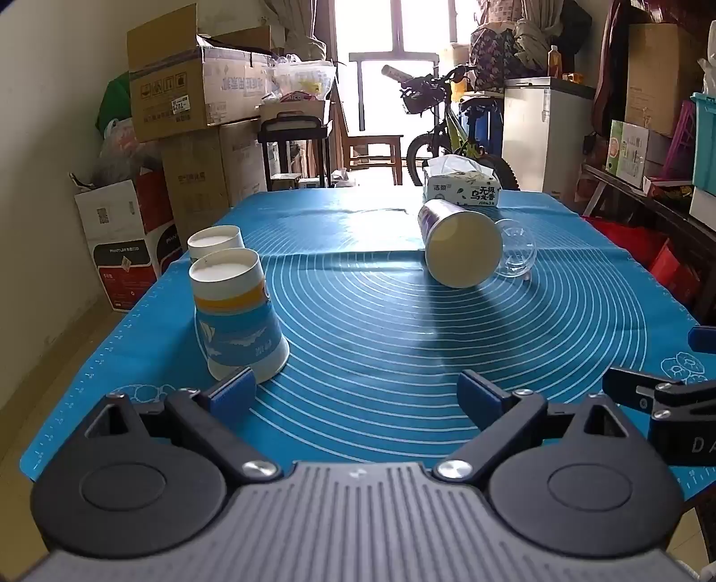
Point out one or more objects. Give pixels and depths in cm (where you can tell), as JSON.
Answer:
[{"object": "blue silicone mat", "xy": [380, 349], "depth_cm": 25.8}, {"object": "bicycle", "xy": [452, 134], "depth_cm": 131.1}, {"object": "paper cup", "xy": [461, 246], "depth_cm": 30.7}, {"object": "clear glass cup", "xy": [517, 250]}, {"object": "tissue box", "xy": [461, 186], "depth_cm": 53.4}]

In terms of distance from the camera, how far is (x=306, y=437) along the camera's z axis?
0.190 meters

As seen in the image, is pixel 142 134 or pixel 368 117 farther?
pixel 368 117

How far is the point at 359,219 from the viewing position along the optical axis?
50.8 centimetres

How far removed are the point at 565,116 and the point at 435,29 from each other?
1997 millimetres

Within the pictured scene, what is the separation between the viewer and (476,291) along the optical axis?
1.056 ft

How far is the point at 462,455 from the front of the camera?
63mm

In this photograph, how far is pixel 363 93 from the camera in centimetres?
267.0

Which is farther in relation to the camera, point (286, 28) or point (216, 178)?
point (286, 28)

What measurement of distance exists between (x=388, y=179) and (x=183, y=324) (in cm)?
209.3

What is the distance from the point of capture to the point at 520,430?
70 millimetres

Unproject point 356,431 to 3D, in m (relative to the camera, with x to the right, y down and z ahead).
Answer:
(-0.001, 0.086, 0.193)

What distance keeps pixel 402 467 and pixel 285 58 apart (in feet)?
4.376

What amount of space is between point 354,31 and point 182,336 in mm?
3102

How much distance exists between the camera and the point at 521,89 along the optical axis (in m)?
1.375

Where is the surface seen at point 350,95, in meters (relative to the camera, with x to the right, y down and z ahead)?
(-0.076, -1.804, 2.682)

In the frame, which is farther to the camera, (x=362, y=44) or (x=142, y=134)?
(x=362, y=44)

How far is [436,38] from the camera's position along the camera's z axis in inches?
91.48
